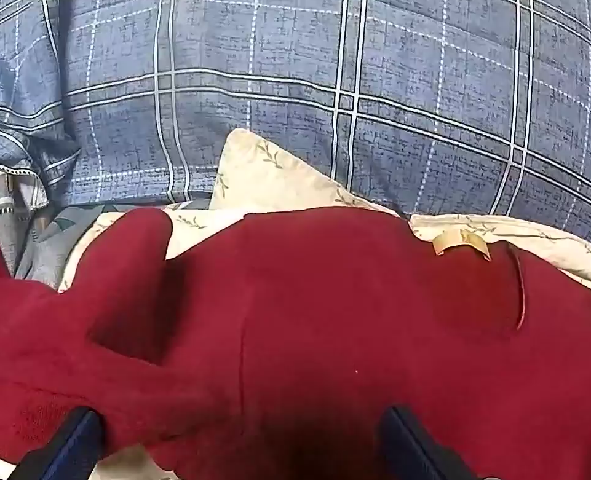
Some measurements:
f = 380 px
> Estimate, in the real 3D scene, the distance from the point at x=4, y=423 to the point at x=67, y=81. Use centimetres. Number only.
39.6
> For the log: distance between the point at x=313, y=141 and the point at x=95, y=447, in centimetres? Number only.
34.0
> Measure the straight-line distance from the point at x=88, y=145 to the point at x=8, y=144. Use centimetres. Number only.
9.6
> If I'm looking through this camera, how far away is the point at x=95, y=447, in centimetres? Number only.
8.7
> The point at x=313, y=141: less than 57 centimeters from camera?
Yes
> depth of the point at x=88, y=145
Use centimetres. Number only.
37.4
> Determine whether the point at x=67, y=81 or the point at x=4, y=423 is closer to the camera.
point at x=4, y=423
